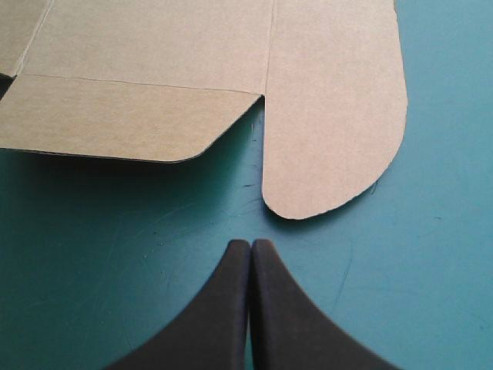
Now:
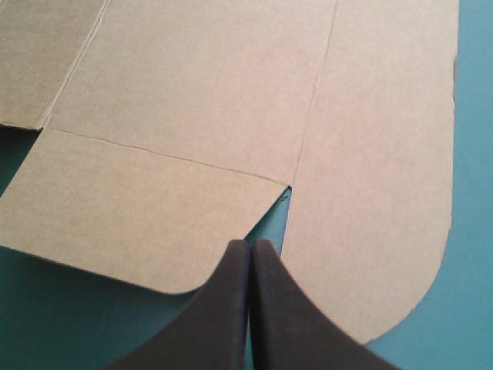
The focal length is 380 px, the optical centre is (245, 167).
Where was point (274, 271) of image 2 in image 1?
on the gripper
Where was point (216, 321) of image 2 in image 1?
on the gripper
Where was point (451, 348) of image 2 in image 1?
[438, 342]
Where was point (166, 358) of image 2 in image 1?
on the gripper
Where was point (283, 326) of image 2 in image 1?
on the gripper
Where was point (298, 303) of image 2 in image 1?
on the gripper
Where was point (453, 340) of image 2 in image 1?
[439, 334]
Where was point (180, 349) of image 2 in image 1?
on the gripper
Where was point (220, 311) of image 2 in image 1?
on the gripper
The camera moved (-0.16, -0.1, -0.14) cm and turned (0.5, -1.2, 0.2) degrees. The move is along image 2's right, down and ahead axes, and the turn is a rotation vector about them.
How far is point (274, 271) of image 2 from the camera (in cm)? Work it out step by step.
Same point in image 1: it moves with the camera, so can't triangulate
Depth by eye ≈ 9.6 cm
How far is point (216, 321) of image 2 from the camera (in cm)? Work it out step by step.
Same point in image 1: it moves with the camera, so can't triangulate
Depth by eye ≈ 7.5 cm
